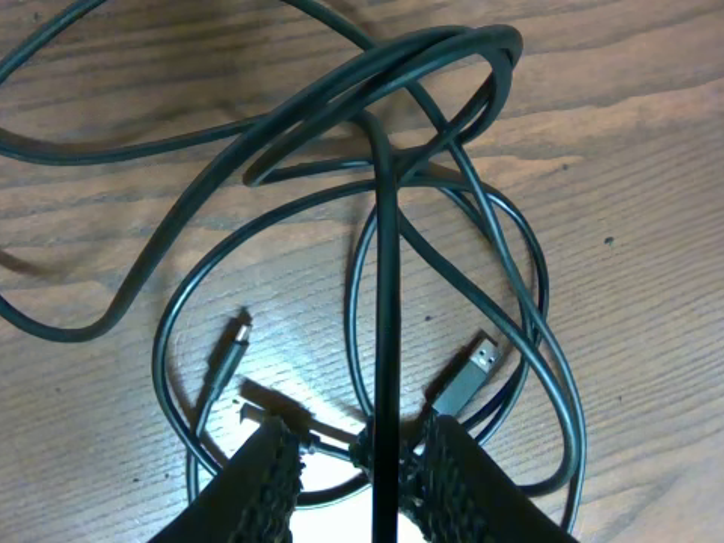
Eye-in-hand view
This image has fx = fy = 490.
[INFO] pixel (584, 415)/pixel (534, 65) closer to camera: Pixel (534, 65).
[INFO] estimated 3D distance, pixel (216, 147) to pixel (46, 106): 5.9 cm.
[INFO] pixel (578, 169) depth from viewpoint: 22.4 cm.
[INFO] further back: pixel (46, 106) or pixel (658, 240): Pixel (658, 240).
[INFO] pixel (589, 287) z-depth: 23.5 cm.
